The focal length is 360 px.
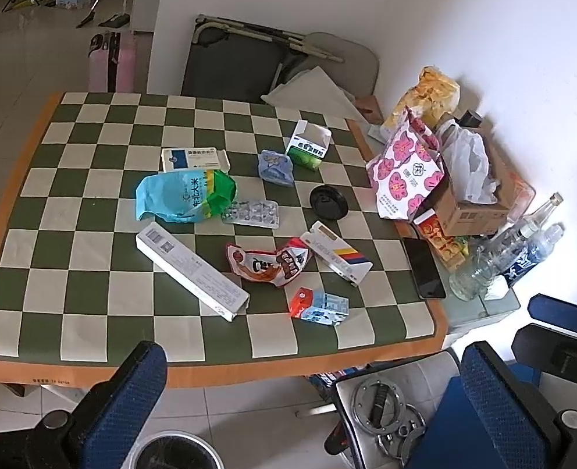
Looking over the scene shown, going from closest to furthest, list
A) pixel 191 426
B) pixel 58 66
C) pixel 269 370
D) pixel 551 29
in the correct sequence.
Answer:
pixel 269 370 → pixel 551 29 → pixel 191 426 → pixel 58 66

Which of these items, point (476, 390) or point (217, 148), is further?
point (217, 148)

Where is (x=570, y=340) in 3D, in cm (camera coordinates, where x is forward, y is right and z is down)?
(11.2, 12.1, 4.6)

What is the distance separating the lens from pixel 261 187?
0.76 meters

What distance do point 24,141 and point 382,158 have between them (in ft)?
5.88

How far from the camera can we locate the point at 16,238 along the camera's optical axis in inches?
19.40

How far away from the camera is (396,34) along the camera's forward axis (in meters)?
1.30

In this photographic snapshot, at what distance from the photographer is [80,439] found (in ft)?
0.21

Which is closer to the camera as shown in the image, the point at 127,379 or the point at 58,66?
the point at 127,379

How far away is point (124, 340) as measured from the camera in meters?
0.47

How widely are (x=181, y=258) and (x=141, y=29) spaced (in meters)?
2.71

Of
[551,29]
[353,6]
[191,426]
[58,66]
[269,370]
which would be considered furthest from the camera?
[58,66]

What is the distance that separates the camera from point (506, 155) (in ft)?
2.80

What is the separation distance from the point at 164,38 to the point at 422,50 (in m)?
1.09

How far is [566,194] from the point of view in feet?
2.21

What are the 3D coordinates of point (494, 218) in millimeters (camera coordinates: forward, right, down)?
(766, 503, -41)

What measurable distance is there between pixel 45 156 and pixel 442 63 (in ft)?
4.07

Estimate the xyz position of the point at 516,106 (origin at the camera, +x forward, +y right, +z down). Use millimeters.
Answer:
(803, 635, -365)

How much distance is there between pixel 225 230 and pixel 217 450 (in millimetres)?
817

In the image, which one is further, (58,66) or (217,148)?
(58,66)

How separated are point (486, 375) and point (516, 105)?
100.6cm

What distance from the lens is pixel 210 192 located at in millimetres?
653

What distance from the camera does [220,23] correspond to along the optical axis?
1277 millimetres
